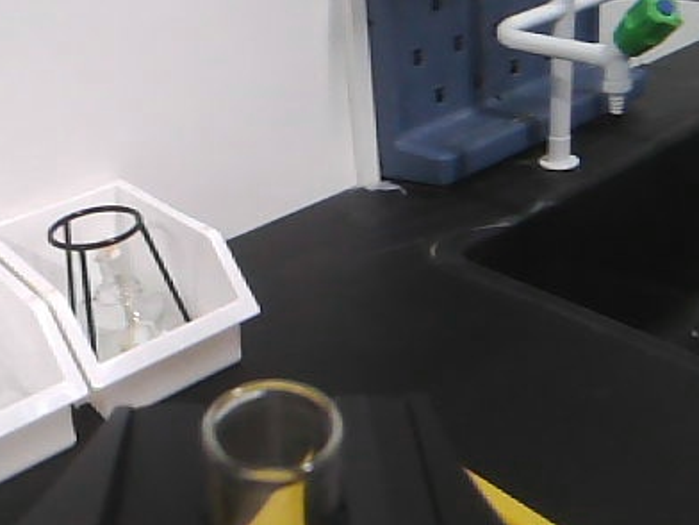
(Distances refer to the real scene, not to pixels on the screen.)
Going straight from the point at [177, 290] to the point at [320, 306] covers 13.7 cm.
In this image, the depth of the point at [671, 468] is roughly 61.9 cm.
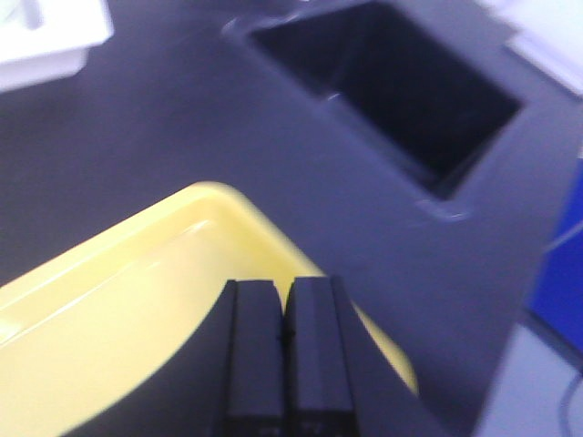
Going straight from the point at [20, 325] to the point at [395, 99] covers 94.4 cm.
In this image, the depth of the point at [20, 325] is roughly 31.2 cm.
